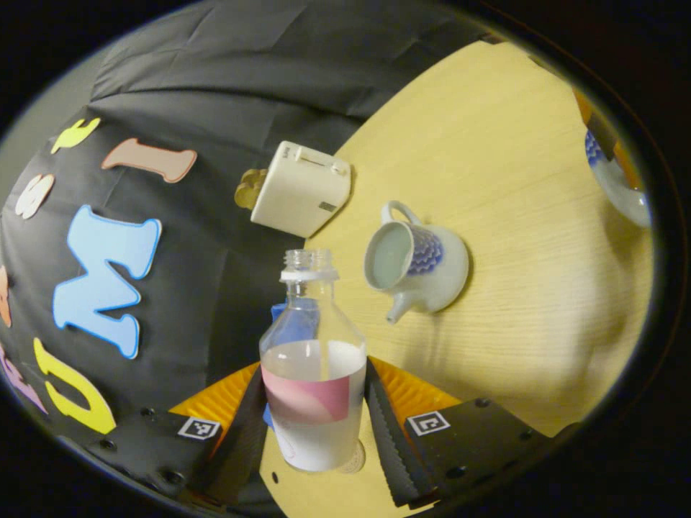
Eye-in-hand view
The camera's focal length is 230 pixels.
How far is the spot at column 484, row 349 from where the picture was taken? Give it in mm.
154
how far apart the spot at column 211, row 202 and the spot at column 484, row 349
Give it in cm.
64.5
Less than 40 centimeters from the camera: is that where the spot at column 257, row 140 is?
Nope
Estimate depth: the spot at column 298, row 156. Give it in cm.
39.9
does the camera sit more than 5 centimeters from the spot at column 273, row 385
Yep
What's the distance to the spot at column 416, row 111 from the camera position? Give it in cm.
32.0
